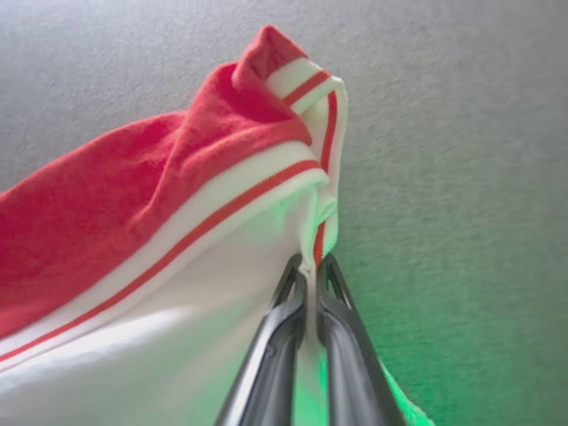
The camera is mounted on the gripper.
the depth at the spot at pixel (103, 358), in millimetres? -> About 107 millimeters.
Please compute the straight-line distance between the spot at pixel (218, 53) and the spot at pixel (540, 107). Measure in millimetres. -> They're about 170 millimeters apart.
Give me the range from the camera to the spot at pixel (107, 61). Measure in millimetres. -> About 189 millimeters from the camera.
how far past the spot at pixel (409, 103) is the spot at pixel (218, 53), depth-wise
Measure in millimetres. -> It's 33 millimeters deeper.
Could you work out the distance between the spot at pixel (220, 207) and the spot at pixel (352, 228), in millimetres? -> It comes to 54 millimeters.
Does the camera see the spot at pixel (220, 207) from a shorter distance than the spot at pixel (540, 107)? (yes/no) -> yes
